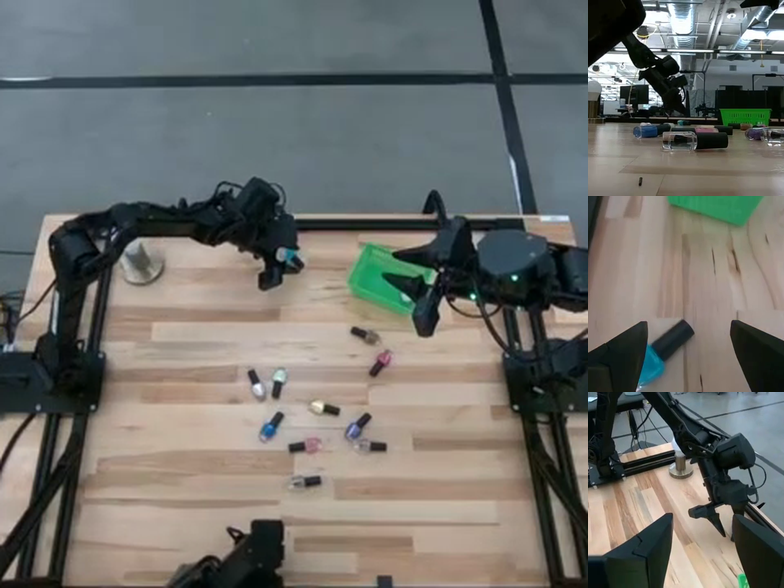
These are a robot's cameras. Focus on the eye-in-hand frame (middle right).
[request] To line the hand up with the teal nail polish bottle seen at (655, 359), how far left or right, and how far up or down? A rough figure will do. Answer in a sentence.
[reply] To point right at the teal nail polish bottle seen at (655, 359), I need to shift 0.02 m left and 0.03 m down.
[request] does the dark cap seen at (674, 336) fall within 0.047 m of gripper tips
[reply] Yep
